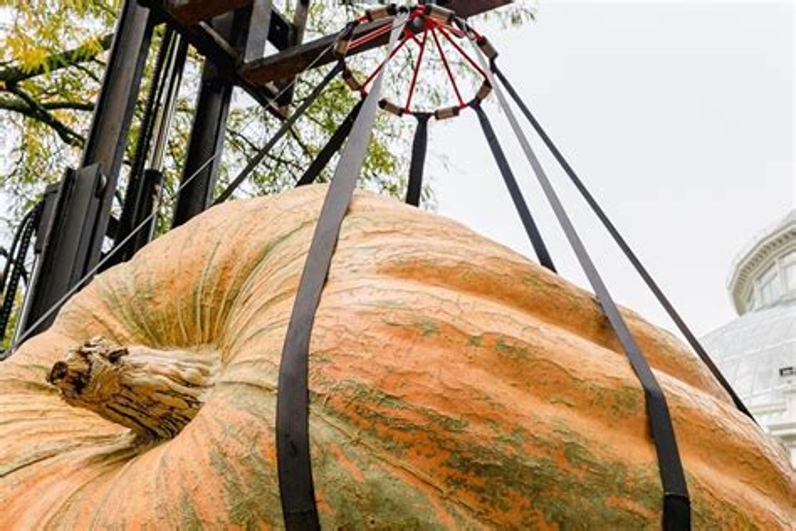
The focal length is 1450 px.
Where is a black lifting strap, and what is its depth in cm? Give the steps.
Location: (623, 244)
Edge pixels: (492, 63), (748, 415)
Span in pixels = sqrt((748 - 492)**2 + (415 - 63)**2) = 435 px
Physical span ~ 127.0 cm
Depth = focal length * physical span / span in pixels = 1450 * 127.0 / 435 = 423.3 cm
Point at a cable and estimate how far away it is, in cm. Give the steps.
Location: (125, 242)
Edge pixels: (0, 360), (333, 44)
Span in pixels = sqrt((333 - 0)**2 + (360 - 44)**2) = 459 px
Physical span ~ 140.7 cm
Depth = focal length * physical span / span in pixels = 1450 * 140.7 / 459 = 444.5 cm
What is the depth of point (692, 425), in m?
3.484
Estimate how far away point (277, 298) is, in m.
3.566
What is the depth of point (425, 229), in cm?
376.3
